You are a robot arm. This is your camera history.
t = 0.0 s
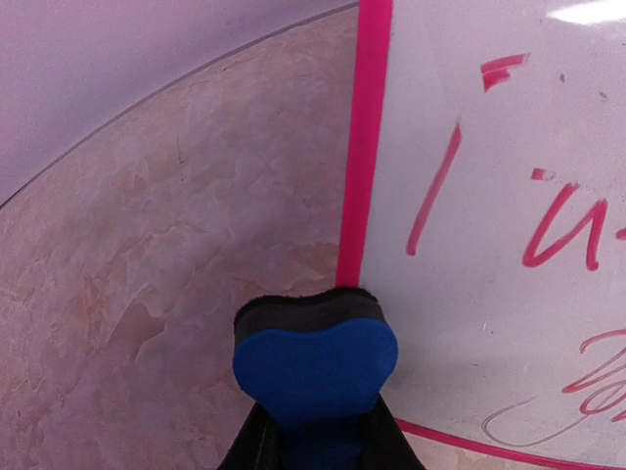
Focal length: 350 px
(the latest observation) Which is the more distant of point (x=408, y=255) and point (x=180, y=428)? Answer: point (x=180, y=428)
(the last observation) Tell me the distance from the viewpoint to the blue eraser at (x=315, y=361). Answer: 2.8 inches, roughly.
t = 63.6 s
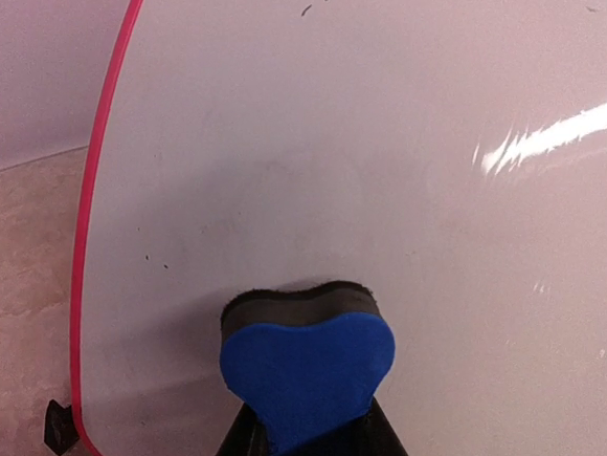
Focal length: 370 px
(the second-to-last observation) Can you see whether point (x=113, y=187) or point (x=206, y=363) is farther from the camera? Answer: That's point (x=113, y=187).
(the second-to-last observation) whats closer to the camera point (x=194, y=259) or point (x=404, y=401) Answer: Point (x=404, y=401) is closest.
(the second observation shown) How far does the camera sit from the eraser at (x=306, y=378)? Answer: I'd estimate 3.4 inches.
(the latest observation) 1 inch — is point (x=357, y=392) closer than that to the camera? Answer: No
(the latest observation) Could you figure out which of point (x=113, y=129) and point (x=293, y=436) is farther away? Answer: Probably point (x=113, y=129).
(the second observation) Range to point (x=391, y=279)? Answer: I'd say 4.5 inches.
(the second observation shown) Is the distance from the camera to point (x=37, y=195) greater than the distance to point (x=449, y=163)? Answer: Yes
